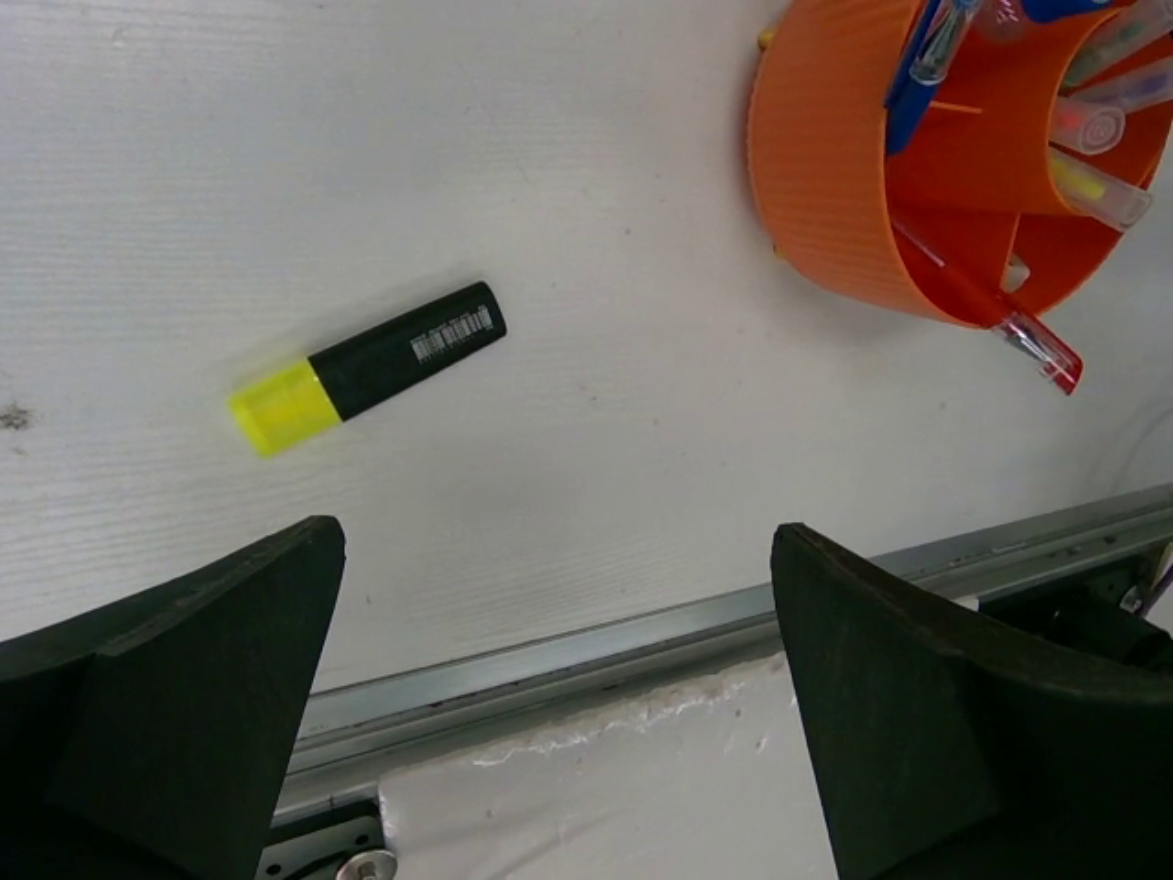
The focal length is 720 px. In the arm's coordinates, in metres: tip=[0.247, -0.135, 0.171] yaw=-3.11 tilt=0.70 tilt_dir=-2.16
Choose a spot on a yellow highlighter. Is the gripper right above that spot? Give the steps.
Yellow highlighter: pixel (369, 367)
Where the gripper would land: (401, 385)
Error right in the image ≈ -0.012 m
Error up in the image ≈ 0.008 m
Image right, in the arm's axes = (cos(yaw), sin(yaw)) = (cos(-3.11), sin(-3.11)) = (-1.000, -0.032)
Image up, in the arm's axes = (-sin(yaw), cos(yaw)) = (0.032, -1.000)
Move = error right · image right + error up · image up = -0.012 · (-1.000, -0.032) + 0.008 · (0.032, -1.000) = (0.012, -0.008) m
New position = tip + move = (0.247, -0.135) + (0.012, -0.008) = (0.259, -0.143) m
Distance to move = √(0.012² + (-0.008)²) = 0.014 m
Lined up (within 0.02 m)? 0.014 < 0.02, so yes
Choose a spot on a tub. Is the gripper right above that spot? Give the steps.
Tub: pixel (834, 175)
Where the gripper would land: (401, 385)
Error right in the image ≈ 0.147 m
Error up in the image ≈ 0.075 m
Image right, in the arm's axes = (cos(yaw), sin(yaw)) = (cos(-3.11), sin(-3.11)) = (-1.000, -0.032)
Image up, in the arm's axes = (-sin(yaw), cos(yaw)) = (0.032, -1.000)
Move = error right · image right + error up · image up = 0.147 · (-1.000, -0.032) + 0.075 · (0.032, -1.000) = (-0.145, -0.080) m
New position = tip + move = (0.247, -0.135) + (-0.145, -0.080) = (0.102, -0.215) m
Distance to move = √((-0.145)² + (-0.080)²) = 0.166 m
Lined up (within 0.02 m)? 0.166 ≥ 0.02, so no
